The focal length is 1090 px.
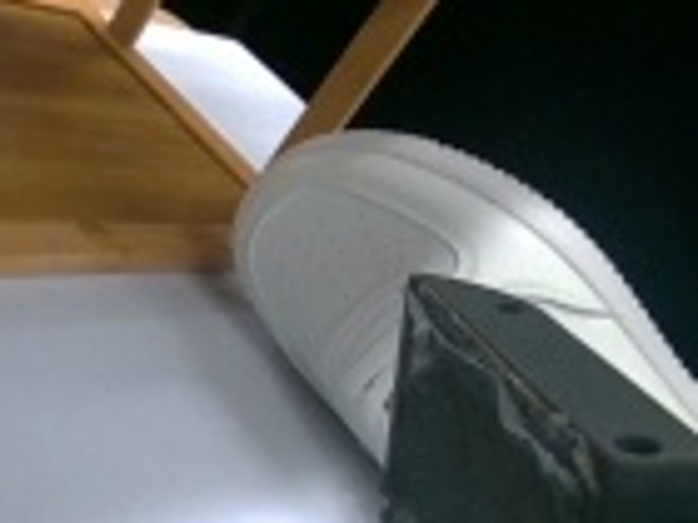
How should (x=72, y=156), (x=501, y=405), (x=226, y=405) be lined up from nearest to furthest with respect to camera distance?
(x=501, y=405), (x=226, y=405), (x=72, y=156)

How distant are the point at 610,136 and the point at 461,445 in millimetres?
1308

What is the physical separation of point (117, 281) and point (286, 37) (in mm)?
1355

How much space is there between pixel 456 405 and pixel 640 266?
4.211ft

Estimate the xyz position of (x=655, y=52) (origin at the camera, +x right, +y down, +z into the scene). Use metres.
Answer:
(0.326, -0.228, 1.351)

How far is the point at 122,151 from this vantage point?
498mm

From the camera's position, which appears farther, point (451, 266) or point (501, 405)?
point (451, 266)

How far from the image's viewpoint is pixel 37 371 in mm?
336

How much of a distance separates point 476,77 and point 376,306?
1.091m

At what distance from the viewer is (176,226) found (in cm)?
46.2

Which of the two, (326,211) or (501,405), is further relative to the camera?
(326,211)

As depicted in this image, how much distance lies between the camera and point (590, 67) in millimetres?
1387

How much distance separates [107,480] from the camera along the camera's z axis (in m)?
0.317

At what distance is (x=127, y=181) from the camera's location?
18.81 inches

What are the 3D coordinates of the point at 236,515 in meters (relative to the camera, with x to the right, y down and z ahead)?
(-0.036, 0.081, 0.343)

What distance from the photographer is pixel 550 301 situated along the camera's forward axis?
0.390 meters

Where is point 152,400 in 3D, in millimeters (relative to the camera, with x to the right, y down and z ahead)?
(-67, 48, 365)

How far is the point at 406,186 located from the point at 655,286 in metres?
0.981

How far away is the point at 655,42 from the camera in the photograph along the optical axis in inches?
53.24

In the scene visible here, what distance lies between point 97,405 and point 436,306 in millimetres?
255

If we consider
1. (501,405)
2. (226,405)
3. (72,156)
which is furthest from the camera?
(72,156)

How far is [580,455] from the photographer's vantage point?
0.084 meters
